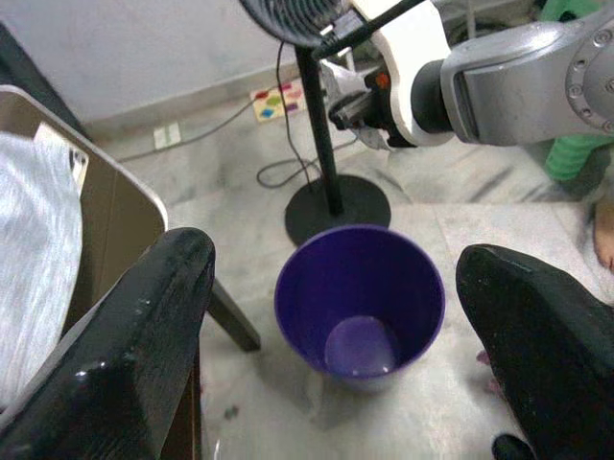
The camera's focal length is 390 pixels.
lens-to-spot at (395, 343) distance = 83cm
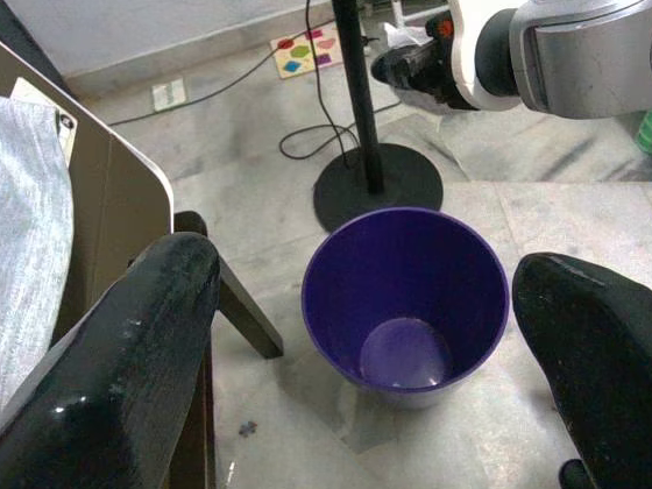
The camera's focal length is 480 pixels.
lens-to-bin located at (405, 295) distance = 85cm
